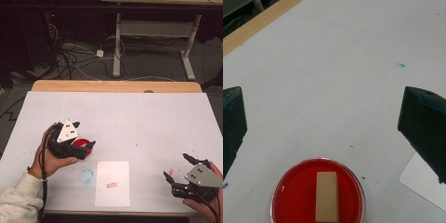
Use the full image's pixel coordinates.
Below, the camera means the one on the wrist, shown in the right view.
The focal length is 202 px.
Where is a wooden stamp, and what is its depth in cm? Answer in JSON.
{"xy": [326, 196], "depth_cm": 14.5}
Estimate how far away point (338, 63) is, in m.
0.29
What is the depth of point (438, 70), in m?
0.24
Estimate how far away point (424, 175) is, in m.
0.18
